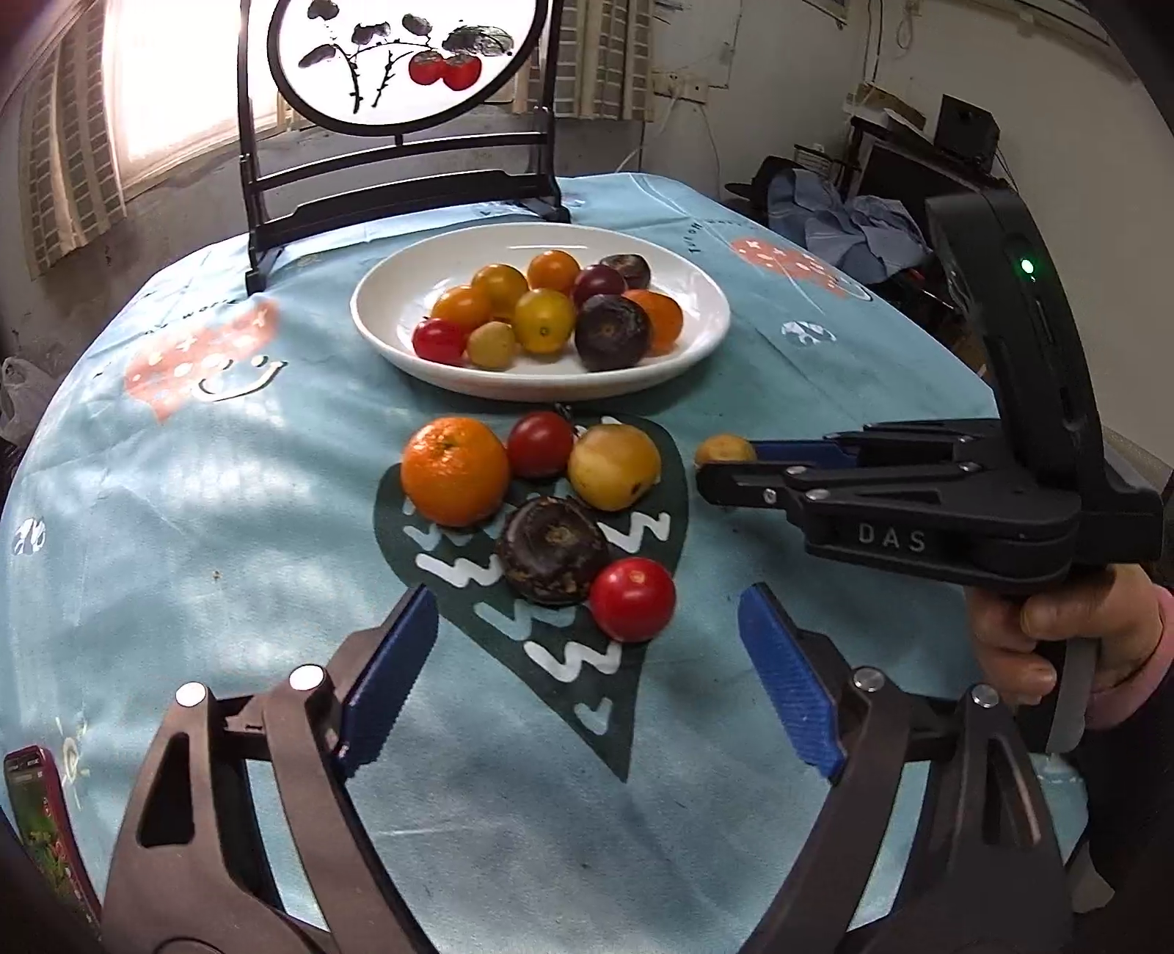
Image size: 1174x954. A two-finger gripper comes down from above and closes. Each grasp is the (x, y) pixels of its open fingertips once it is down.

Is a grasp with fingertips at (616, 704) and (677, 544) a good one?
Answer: Yes

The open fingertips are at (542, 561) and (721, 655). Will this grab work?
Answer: No

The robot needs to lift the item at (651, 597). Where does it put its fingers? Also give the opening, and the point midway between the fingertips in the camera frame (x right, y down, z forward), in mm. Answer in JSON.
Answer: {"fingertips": [[573, 693], [674, 537]], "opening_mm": 76, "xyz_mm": [16, 52, 158]}

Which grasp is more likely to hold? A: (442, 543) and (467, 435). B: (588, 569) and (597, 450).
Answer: A

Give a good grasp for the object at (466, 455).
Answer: [[382, 501], [532, 468]]

